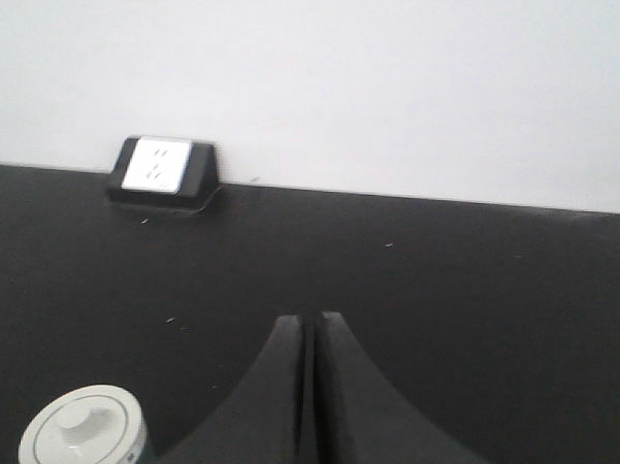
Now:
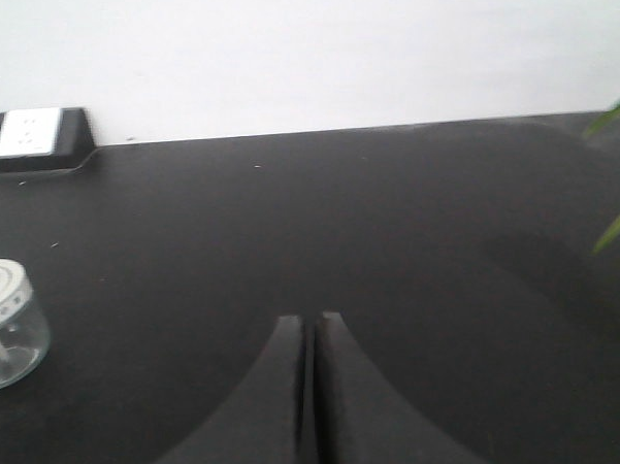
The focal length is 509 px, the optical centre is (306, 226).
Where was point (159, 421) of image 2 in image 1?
out of view
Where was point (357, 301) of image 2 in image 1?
out of view
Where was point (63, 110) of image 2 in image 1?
[193, 145]
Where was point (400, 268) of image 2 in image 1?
[570, 453]
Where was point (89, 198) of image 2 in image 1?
[209, 256]
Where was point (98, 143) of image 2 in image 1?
[222, 180]
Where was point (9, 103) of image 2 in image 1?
[141, 125]
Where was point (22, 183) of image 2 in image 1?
[145, 220]
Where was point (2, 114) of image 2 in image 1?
[134, 141]
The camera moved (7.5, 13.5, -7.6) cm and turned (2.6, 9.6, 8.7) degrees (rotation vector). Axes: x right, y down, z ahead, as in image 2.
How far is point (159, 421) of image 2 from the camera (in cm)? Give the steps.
Same point in image 1: out of view, so can't triangulate
Depth by eye ≈ 39.0 cm
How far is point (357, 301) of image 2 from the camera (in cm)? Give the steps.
Same point in image 1: out of view, so can't triangulate
Depth by eye ≈ 48.8 cm
